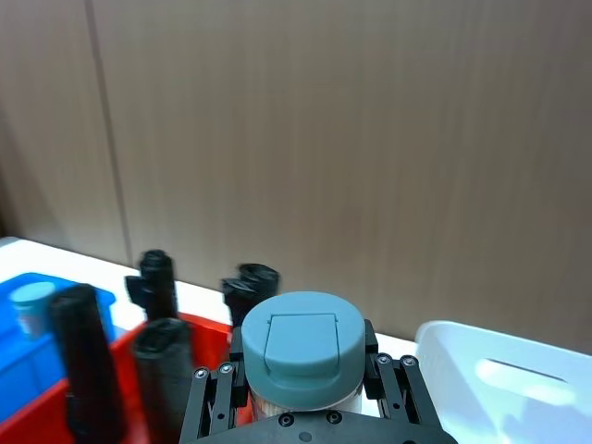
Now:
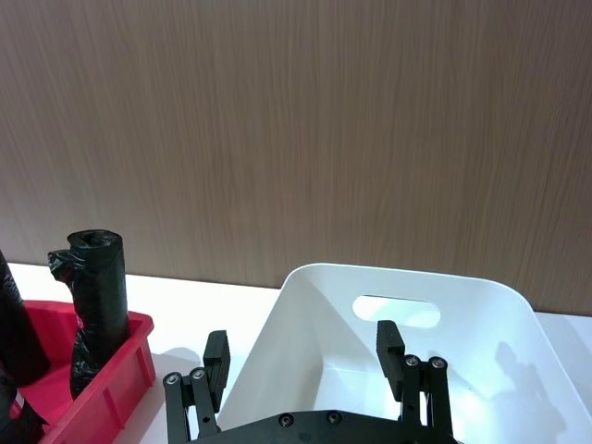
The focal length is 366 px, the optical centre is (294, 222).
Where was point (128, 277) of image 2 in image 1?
hidden
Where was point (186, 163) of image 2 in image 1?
[317, 209]
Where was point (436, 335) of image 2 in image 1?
[564, 413]
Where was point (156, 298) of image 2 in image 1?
hidden
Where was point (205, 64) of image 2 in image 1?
[352, 128]
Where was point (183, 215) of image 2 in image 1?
[305, 254]
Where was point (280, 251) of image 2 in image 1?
[392, 299]
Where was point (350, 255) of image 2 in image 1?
[462, 314]
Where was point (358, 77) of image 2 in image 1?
[497, 153]
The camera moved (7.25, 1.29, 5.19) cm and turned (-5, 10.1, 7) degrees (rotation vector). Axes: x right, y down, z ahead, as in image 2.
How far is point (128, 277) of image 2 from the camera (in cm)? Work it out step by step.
Match in image 1: hidden, so can't triangulate
Estimated depth ≈ 55.3 cm
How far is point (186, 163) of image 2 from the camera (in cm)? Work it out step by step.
Match in image 1: (317, 209)
Lens distortion: small
With the camera's turn undone = (317, 209) rotated by (5, -10.1, -7) degrees = (249, 178)
Shift in x = 249 - 186 = 63 px
Pixels from centre = 249 - 294 = -45 px
Depth = (focal length · move right - pixels from centre · move ahead) / shift = (366 · 7.25 - (-45) · 5.19) / 63 = (2653.5 - (-233.55)) / 63 = 2887.05 / 63 = 45.8 cm
